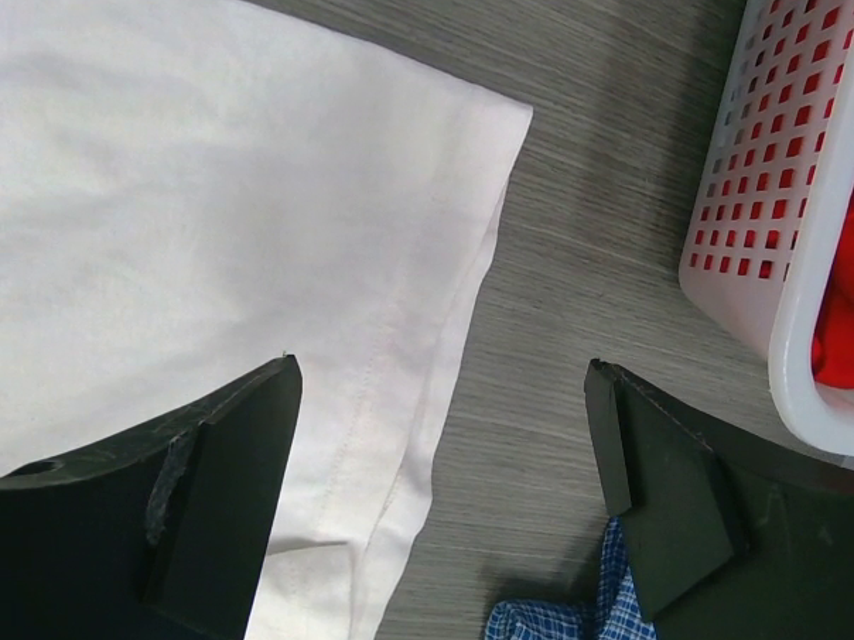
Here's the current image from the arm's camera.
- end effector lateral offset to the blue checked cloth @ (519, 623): Right by 3 centimeters
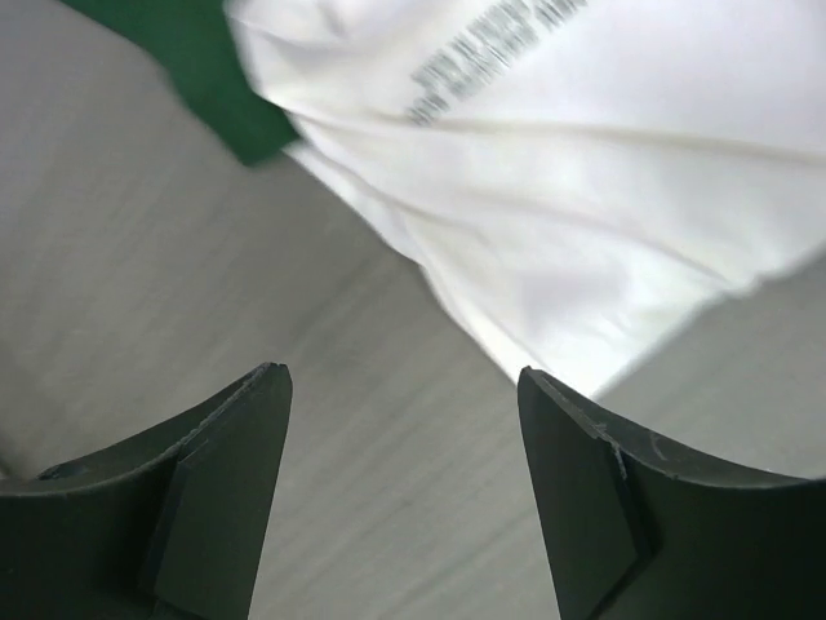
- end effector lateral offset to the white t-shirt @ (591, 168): Right by 7 centimeters
